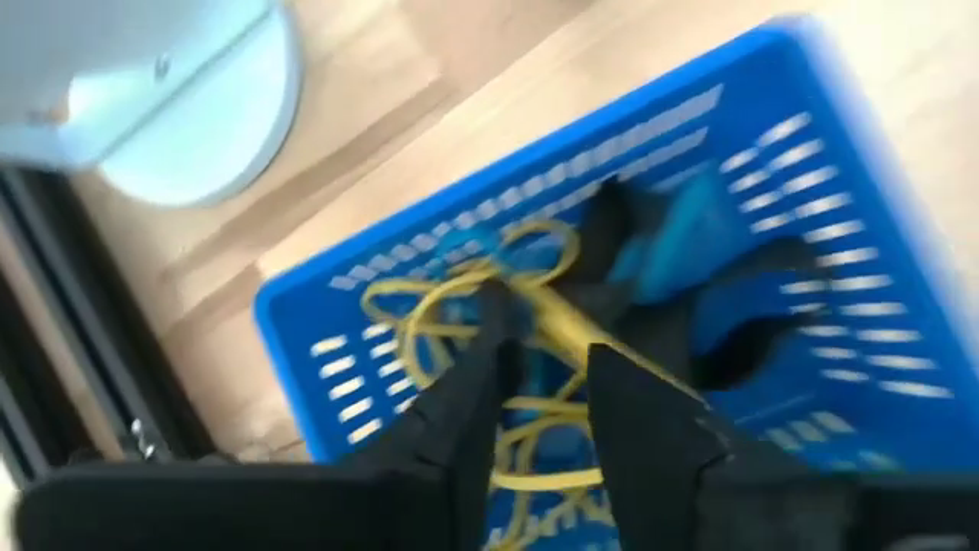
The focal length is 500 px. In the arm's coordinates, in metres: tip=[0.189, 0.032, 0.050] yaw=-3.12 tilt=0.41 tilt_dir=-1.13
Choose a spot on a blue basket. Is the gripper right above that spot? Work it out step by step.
Blue basket: pixel (861, 400)
Going straight down, the gripper lands at: (548, 351)
Error right in the image ~ 0.088 m
Error up in the image ~ -0.015 m
Image right, in the arm's axes = (cos(yaw), sin(yaw)) = (cos(-3.12), sin(-3.12)) = (-1.000, -0.022)
Image up, in the arm's axes = (-sin(yaw), cos(yaw)) = (0.022, -1.000)
Move = error right * image right + error up * image up = 0.088 * (-1.000, -0.022) + (-0.015) * (0.022, -1.000) = (-0.088, 0.013) m
Goal = tip + move = (0.189, 0.032) + (-0.088, 0.013) = (0.101, 0.045) m
Distance to move = sqrt((-0.088)**2 + 0.013**2) = 0.089 m
Lined up (within 0.02 m)? 0.089 >= 0.02, so no
